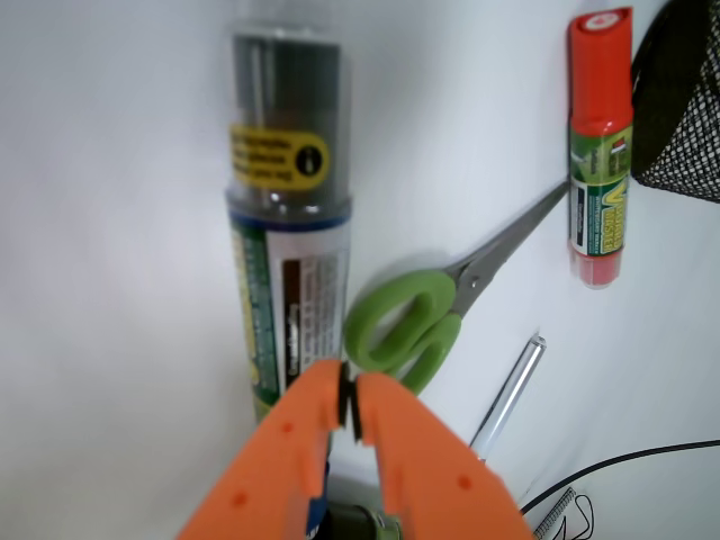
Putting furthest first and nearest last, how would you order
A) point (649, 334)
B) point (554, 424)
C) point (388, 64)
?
1. point (649, 334)
2. point (554, 424)
3. point (388, 64)

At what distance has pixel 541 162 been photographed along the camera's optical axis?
0.141 meters

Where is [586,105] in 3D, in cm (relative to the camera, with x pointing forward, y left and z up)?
(12.4, -6.9, 5.6)

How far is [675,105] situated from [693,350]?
525 mm

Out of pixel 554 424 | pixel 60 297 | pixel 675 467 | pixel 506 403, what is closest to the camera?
pixel 60 297

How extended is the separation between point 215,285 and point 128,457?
0.137ft

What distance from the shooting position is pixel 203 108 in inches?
2.54

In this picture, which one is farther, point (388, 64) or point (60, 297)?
point (388, 64)

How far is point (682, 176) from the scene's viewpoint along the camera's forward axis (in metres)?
0.170

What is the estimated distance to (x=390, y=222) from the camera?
0.341 ft

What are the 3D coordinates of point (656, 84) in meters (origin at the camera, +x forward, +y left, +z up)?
(0.149, -0.111, 0.075)

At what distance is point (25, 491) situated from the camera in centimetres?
7.0

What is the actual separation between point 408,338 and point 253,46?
8.9 cm

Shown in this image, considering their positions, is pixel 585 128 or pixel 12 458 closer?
pixel 12 458

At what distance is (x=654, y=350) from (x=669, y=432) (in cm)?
17.0

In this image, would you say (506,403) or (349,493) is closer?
(349,493)

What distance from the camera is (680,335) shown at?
0.529m

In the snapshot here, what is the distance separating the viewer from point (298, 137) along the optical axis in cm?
5.6

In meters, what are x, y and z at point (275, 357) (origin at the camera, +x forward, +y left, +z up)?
(0.075, 0.019, -0.016)

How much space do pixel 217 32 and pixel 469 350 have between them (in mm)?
144

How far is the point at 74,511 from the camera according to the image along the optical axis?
78 millimetres

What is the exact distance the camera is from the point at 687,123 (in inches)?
6.01
